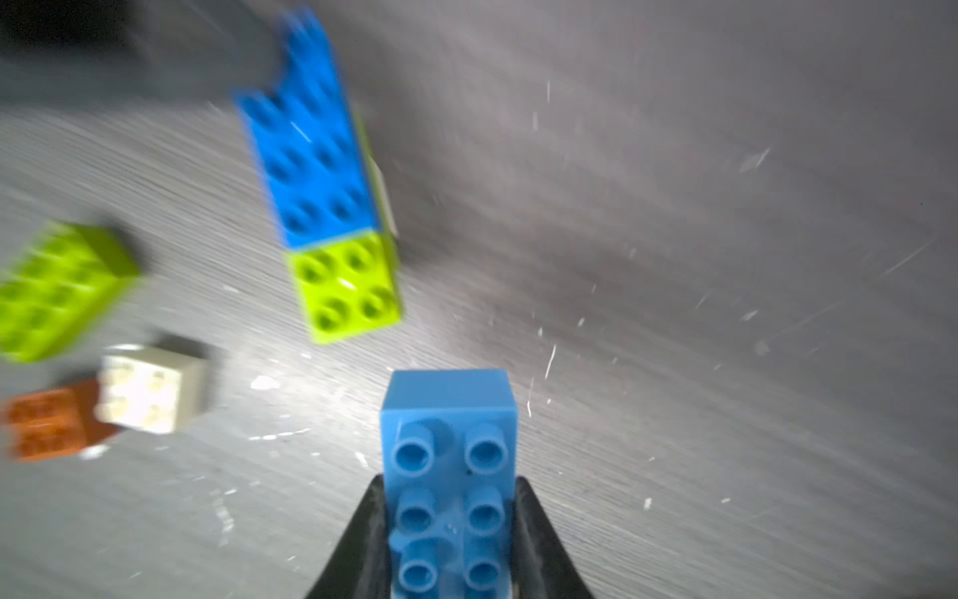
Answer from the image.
the lime green square near x=351, y=302 aperture needed (cm): 3.2
farther from viewpoint the white square near x=151, y=379 vs the separate blue oblong brick near x=450, y=415: white square
